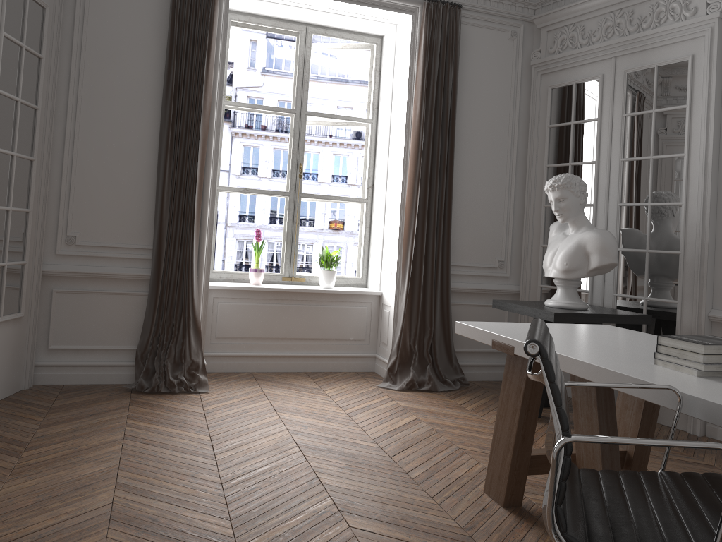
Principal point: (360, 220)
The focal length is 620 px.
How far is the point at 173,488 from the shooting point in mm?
2678

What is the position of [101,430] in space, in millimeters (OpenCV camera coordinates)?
(-1407, 1138, 3384)

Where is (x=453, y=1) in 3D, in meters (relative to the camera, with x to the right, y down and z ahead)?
(0.77, -1.84, 5.24)

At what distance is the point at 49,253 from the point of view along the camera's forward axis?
430cm

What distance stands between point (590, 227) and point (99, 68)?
3.59 meters

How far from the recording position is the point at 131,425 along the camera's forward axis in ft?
11.4

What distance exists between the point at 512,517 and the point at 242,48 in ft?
22.9

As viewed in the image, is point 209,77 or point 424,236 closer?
point 209,77

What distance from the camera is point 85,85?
438 cm

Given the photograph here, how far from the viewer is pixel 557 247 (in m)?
4.27

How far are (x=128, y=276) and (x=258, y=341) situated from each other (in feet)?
3.96

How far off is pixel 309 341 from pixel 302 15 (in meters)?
2.78

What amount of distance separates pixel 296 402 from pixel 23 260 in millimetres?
1993

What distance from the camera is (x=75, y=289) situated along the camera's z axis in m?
4.34

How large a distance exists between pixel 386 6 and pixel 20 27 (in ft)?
8.79

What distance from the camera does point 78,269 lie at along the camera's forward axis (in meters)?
4.31

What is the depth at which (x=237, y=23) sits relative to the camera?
5.51 metres

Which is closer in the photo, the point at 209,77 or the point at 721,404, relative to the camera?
the point at 721,404

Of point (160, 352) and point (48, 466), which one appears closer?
point (48, 466)

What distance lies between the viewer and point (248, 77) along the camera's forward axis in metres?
8.27

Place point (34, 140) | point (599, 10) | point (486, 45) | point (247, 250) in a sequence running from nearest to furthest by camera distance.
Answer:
point (34, 140), point (599, 10), point (486, 45), point (247, 250)

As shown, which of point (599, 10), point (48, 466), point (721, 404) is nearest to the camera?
point (721, 404)

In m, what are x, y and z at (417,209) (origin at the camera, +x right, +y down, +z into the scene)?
(0.45, -0.09, 4.98)
